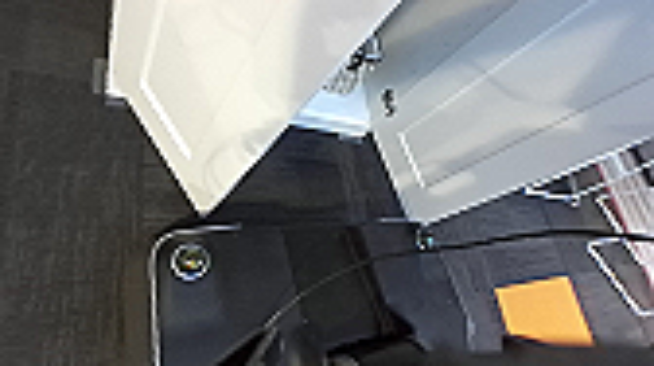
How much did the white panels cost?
The photo can't tell.
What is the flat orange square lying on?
The dark floor.
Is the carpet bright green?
No, it's dark grey.
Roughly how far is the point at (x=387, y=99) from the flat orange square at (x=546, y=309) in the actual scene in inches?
I get 43.5in.
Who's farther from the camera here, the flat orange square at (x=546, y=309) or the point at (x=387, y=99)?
the flat orange square
